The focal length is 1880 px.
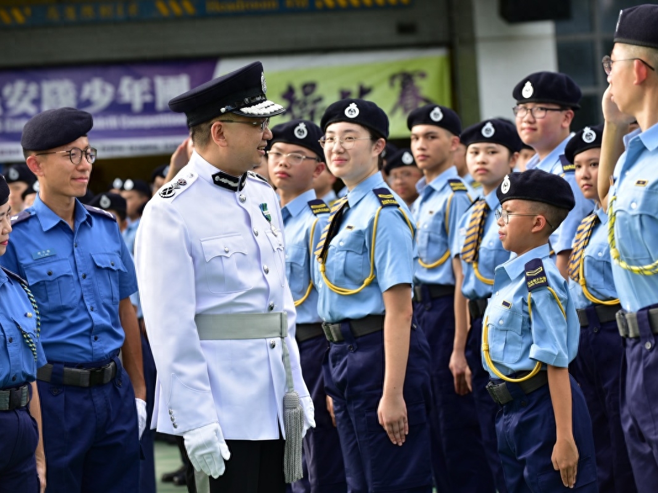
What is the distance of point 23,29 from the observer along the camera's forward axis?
2067cm

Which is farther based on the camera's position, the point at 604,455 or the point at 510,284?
the point at 604,455

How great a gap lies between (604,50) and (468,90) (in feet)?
5.25

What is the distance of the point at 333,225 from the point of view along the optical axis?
8632mm

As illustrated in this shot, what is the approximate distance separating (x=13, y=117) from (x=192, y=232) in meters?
14.8

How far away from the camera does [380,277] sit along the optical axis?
26.3 feet

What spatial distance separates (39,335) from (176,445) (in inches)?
360

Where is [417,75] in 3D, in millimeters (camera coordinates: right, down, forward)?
(961, -1866, 20474)

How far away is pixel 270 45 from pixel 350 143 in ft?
40.0

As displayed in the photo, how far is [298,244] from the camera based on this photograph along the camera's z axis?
9.73m

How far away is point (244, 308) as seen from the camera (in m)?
5.86

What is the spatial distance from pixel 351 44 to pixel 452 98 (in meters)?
1.28

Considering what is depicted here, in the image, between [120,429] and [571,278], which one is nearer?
[120,429]

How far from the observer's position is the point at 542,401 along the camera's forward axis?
705 cm

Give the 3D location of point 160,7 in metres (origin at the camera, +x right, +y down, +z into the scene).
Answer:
(-1.86, -2.63, 20.71)

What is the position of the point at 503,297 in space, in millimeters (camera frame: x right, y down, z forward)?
(680, 201, 7316)

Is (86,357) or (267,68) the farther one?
(267,68)

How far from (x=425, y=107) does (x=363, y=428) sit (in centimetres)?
374

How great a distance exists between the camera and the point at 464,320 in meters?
10.2

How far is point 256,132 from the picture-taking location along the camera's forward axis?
19.8ft

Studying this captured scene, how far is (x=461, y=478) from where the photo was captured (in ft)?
33.1

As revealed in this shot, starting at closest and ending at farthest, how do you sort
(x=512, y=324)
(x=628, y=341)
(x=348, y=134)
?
1. (x=628, y=341)
2. (x=512, y=324)
3. (x=348, y=134)

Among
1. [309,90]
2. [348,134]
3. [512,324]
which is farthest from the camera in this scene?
[309,90]
